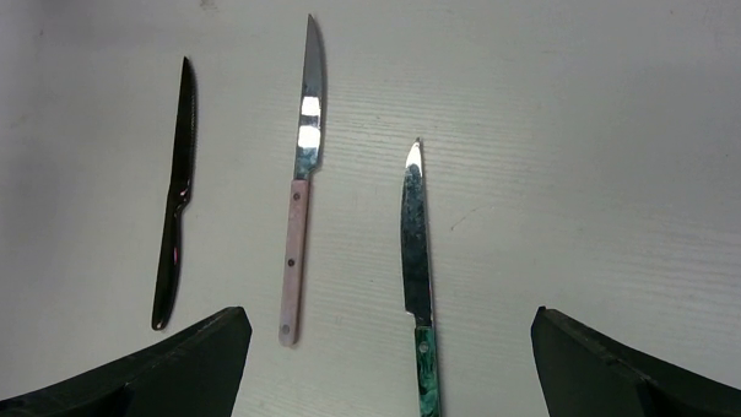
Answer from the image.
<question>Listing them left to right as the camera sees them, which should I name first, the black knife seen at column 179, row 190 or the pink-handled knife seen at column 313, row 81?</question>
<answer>The black knife.</answer>
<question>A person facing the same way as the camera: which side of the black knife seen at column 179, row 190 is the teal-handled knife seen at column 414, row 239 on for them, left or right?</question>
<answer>Right.</answer>
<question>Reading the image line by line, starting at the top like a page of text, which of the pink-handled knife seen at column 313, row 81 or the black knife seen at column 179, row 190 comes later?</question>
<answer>The black knife.</answer>
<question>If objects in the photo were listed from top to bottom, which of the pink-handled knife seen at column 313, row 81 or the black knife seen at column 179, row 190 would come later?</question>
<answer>The black knife.</answer>
